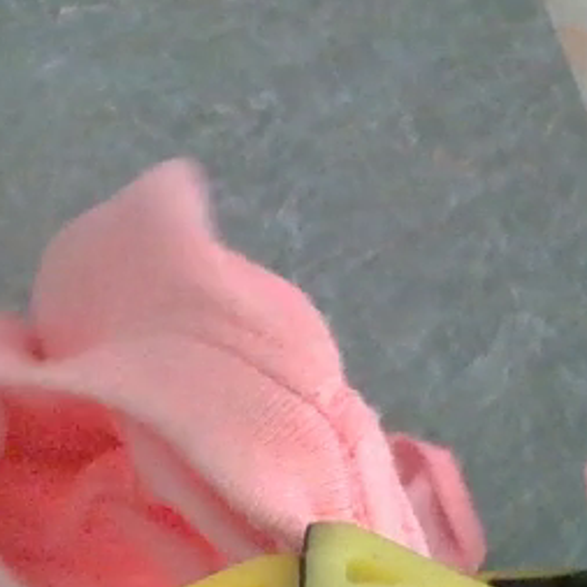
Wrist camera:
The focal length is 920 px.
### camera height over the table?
45.0cm

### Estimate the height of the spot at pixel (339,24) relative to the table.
0.0cm

